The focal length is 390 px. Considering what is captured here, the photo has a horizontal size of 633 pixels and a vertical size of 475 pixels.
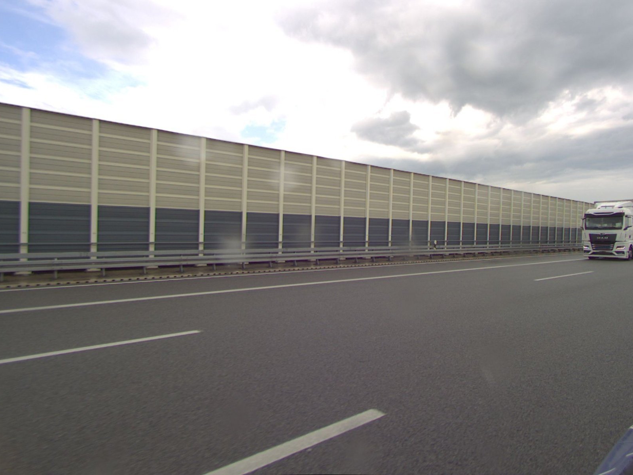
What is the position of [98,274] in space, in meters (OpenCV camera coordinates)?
(-7.60, 1.26, 13.92)

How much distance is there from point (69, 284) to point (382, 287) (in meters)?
9.38

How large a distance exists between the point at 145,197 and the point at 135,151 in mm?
1730

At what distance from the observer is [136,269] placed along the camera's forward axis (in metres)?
15.5

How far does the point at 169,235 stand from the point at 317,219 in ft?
25.0

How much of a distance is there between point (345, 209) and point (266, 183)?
5.23 meters

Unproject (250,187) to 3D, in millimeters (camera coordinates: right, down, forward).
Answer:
(-3053, -2240, 18346)

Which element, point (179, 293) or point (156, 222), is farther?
point (156, 222)

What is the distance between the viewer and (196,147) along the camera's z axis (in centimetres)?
1674

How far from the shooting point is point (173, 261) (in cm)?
1489

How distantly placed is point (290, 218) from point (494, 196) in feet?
66.3

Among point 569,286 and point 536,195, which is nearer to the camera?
point 569,286

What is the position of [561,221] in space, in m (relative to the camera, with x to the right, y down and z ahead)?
(25.76, -1.65, 40.58)

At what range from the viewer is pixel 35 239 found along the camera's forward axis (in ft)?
44.3

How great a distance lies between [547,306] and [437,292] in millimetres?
2665

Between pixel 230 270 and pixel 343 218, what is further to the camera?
pixel 343 218

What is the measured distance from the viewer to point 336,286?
11.5m

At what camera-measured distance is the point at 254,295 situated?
9971mm

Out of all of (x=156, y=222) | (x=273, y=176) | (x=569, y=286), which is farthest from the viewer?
(x=273, y=176)

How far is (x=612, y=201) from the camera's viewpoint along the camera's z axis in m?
26.8

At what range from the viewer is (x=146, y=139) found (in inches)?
612

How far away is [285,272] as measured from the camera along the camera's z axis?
15.7 meters

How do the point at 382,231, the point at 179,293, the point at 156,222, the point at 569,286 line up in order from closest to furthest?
the point at 179,293
the point at 569,286
the point at 156,222
the point at 382,231
